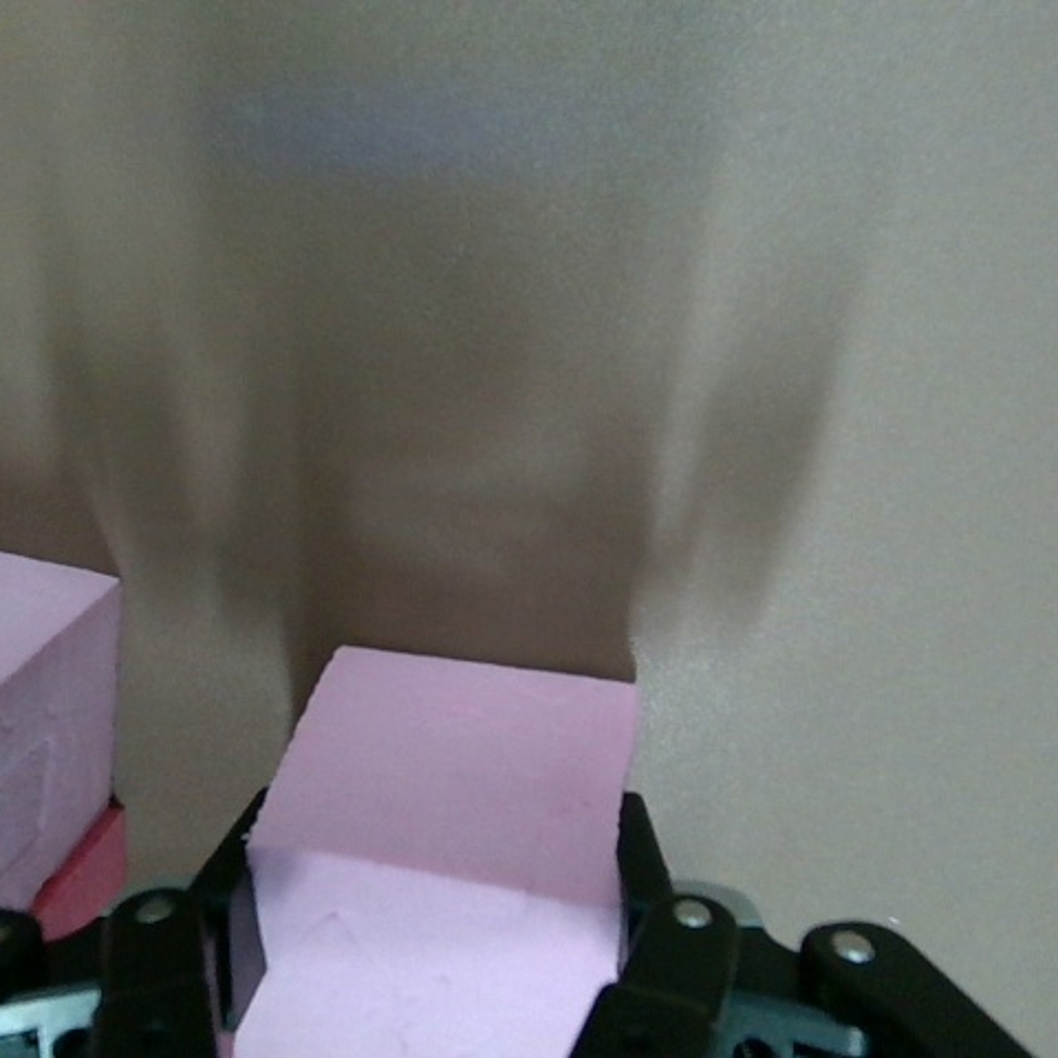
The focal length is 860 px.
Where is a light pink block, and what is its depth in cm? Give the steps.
Pixel: (435, 838)
Edges: (251, 849), (616, 877)
Span in the image = √((616 - 251)² + (877 - 849)²) = 366 px
Actual span ≈ 5.4 cm
Distance from the camera = focal length × actual span / span in the image = 860 × 5.4 / 366 = 12.7 cm
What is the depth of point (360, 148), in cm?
14.6
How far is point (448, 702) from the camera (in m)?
0.163
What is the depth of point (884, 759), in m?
0.178
